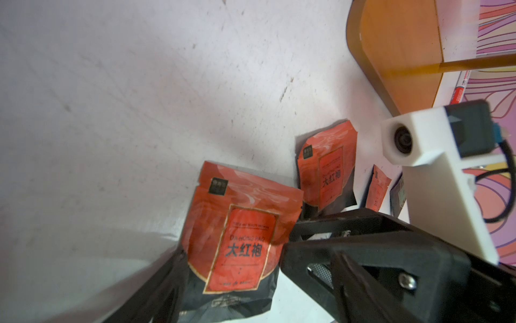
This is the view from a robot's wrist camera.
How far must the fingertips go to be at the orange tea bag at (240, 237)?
1.9 cm
